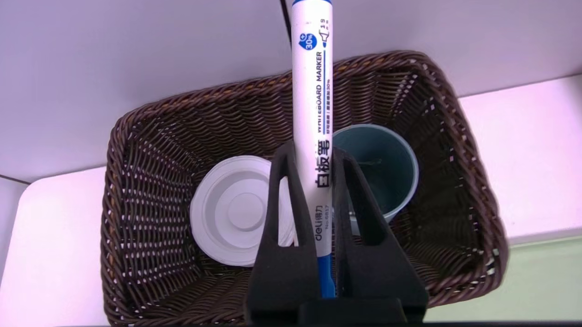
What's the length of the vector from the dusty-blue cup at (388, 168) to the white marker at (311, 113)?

171 millimetres

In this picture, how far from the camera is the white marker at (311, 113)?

116 millimetres

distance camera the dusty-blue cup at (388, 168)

266 millimetres

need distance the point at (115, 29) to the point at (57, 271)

318 millimetres

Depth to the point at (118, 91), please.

264 millimetres

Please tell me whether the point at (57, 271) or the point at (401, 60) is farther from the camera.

the point at (57, 271)

